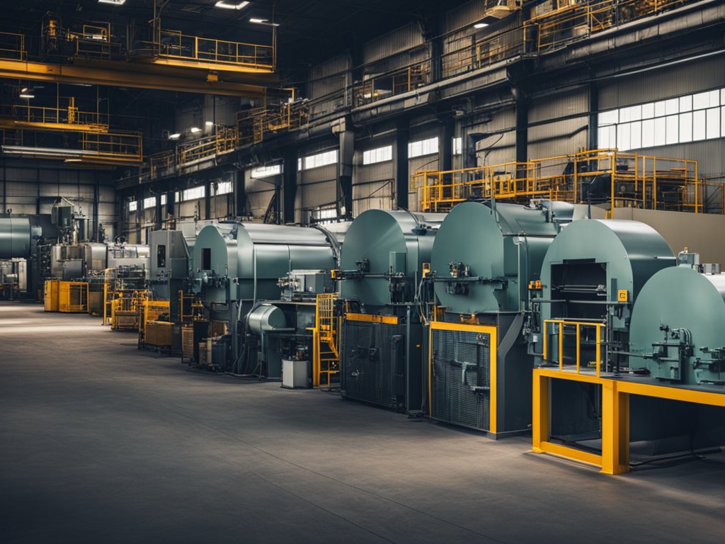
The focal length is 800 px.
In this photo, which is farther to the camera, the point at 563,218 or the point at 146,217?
the point at 146,217

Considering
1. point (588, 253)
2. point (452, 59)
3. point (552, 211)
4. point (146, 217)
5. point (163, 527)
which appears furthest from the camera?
point (146, 217)

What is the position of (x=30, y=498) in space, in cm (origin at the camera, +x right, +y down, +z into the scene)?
(-352, 241, 863)

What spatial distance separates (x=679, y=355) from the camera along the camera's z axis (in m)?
8.54

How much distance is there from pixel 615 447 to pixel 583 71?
18966 millimetres

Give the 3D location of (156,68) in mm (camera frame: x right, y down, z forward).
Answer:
(-7680, -7590, 30046)

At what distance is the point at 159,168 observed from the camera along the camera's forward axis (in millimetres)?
55616

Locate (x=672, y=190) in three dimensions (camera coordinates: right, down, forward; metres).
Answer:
(8.69, -2.29, 21.90)

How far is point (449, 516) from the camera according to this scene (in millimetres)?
7824

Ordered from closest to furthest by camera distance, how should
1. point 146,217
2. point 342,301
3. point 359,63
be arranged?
point 342,301, point 359,63, point 146,217

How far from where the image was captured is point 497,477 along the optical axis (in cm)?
940

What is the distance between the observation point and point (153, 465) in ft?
33.1

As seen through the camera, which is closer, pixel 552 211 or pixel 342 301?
pixel 552 211

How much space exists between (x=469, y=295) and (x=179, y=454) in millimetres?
4862

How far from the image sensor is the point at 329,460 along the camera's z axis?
404 inches

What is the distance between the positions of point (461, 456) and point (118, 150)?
176 feet

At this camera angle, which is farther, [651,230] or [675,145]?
[675,145]

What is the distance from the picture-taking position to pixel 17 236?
48.6 metres

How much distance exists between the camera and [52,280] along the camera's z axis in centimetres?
4405

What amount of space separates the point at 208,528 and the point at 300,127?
3150 centimetres

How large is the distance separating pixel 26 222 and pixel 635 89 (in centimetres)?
3792

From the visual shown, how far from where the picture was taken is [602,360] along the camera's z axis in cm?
1028

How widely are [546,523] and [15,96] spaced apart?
47639 millimetres
